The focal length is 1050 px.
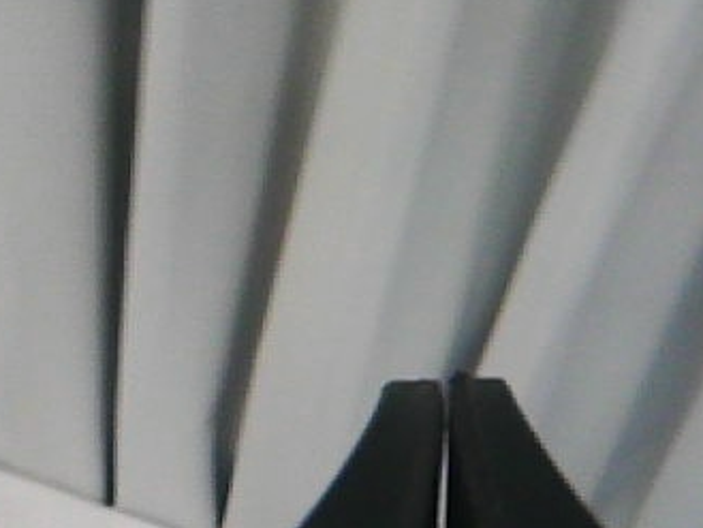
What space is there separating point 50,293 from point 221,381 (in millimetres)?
115

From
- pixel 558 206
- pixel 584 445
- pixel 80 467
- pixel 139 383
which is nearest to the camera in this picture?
pixel 558 206

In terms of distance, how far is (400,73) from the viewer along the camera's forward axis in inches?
19.19

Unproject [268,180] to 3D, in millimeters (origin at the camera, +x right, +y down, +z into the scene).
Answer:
(-47, -47, 595)

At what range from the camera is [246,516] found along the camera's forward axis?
72.4cm

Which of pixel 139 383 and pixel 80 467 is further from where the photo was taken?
pixel 80 467

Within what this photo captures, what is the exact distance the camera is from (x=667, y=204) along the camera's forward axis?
1.665 ft

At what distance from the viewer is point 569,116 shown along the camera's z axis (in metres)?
0.52

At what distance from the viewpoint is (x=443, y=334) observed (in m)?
0.59

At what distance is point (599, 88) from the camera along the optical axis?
18.59 inches

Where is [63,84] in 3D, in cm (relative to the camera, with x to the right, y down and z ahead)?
(-15.2, -9.6, 57.1)

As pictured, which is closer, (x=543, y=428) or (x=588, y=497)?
(x=543, y=428)

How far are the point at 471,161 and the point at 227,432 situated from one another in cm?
28.2

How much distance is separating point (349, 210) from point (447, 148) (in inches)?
2.48

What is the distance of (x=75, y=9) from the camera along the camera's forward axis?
0.55 metres

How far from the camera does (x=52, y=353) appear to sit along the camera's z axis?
2.253 ft

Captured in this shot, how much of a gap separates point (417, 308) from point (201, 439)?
19.7cm

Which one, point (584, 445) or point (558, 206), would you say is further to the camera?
point (584, 445)

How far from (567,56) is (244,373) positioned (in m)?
0.29

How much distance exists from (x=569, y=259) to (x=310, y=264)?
14.4 centimetres

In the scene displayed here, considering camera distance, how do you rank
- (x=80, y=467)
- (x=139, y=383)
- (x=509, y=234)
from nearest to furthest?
(x=509, y=234) < (x=139, y=383) < (x=80, y=467)

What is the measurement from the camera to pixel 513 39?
48.9 cm

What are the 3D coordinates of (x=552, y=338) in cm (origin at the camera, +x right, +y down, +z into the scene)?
(10.3, 3.9, 53.8)
